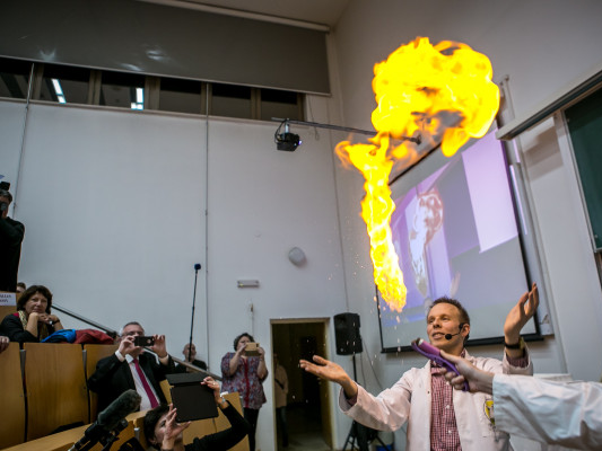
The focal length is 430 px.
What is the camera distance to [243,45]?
834 cm

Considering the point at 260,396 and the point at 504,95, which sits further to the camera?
the point at 260,396

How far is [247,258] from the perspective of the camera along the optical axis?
7216mm

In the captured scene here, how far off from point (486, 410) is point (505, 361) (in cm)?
25

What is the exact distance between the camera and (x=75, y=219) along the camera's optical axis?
6.64 metres

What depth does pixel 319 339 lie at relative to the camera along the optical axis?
7682mm

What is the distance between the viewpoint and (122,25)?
7.74m

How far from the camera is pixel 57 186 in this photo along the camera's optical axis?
22.0 feet

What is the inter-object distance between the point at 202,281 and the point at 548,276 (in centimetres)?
492

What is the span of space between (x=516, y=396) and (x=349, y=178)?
6.63 m

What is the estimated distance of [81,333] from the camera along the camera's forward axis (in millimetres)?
3507

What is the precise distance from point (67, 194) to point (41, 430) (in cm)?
499

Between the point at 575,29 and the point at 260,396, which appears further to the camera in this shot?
the point at 260,396

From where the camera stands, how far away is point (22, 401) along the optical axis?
8.04ft

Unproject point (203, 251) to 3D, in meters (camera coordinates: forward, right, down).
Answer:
(7.04, -1.58, 0.43)

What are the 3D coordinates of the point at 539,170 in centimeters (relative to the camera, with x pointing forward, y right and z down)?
(387, 218, -50)

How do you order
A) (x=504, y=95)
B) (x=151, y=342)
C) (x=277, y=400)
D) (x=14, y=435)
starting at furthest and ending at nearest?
(x=277, y=400), (x=504, y=95), (x=151, y=342), (x=14, y=435)

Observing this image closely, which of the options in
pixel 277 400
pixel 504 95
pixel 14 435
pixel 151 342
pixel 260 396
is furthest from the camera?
pixel 277 400

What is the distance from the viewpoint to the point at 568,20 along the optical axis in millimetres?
3599

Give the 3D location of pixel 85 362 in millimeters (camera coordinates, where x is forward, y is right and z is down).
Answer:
(3126, -1552, 988)

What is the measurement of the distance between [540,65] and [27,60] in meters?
7.46

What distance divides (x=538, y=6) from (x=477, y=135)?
4.21 ft

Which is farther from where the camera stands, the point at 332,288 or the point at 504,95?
the point at 332,288
